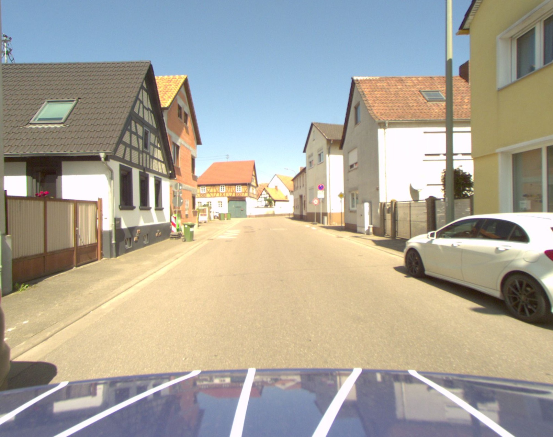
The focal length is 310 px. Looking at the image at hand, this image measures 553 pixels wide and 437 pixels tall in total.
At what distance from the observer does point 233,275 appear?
7.84 metres

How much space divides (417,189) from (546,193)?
8995 mm

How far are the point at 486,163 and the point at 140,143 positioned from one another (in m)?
11.6

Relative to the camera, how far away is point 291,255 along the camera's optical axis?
1088cm

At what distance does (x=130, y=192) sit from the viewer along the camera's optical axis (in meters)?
11.2

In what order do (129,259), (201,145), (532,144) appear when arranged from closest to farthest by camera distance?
1. (532,144)
2. (129,259)
3. (201,145)

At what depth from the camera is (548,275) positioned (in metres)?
4.12

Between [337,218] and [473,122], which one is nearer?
[473,122]

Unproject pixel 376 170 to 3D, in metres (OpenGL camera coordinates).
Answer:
(5.12, 2.54, -16.83)

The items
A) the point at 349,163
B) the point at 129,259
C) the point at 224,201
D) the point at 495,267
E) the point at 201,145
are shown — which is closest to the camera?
the point at 495,267

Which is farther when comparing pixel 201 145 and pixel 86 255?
pixel 201 145

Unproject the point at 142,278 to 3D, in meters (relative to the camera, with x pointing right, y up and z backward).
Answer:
(-3.43, -1.51, -7.72)

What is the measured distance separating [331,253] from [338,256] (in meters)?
0.72

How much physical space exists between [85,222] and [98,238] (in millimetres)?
803

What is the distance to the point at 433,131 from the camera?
54.1 feet

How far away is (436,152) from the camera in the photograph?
54.5ft

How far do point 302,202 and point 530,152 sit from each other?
3565 cm

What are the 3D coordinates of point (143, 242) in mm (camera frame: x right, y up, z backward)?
(-5522, -966, -12445)

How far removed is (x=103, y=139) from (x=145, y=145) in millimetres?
3589

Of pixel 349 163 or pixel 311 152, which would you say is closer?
pixel 349 163

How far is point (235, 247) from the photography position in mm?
13273

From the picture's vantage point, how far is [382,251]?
12.0 meters

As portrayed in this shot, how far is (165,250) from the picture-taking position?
12637 mm
